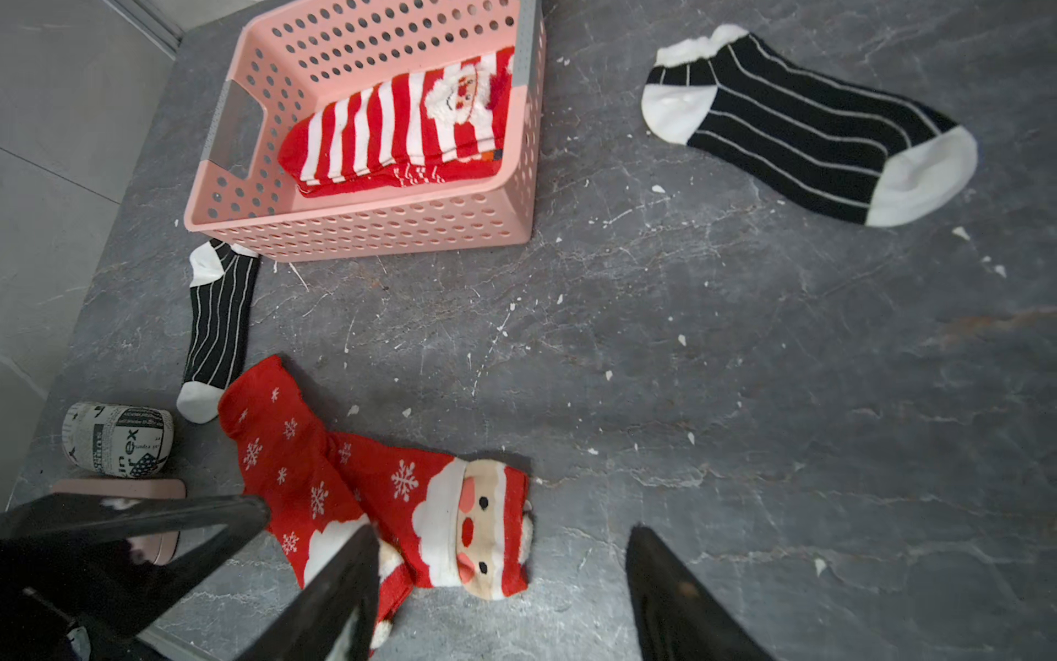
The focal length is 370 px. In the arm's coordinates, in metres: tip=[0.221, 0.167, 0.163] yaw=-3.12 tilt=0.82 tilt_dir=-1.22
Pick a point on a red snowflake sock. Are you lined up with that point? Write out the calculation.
Red snowflake sock: at (277, 432)
Spot straight below the gripper: (591, 491)
Gap right in the picture ≈ -0.251 m
Gap up in the picture ≈ 0.035 m
Picture right, in the arm's axes = (cos(yaw), sin(yaw)) = (cos(-3.12), sin(-3.12)) = (-1.000, -0.022)
Picture up, in the arm's axes = (-sin(yaw), cos(yaw)) = (0.022, -1.000)
Move = gap right · picture right + gap up · picture up = -0.251 · (-1.000, -0.022) + 0.035 · (0.022, -1.000) = (0.252, -0.029) m
Goal = tip + move = (0.221, 0.167) + (0.252, -0.029) = (0.473, 0.138) m
Distance to move = √(0.252² + (-0.029)²) = 0.254 m
Lined up (within 0.02 m)? 0.254 ≥ 0.02, so no
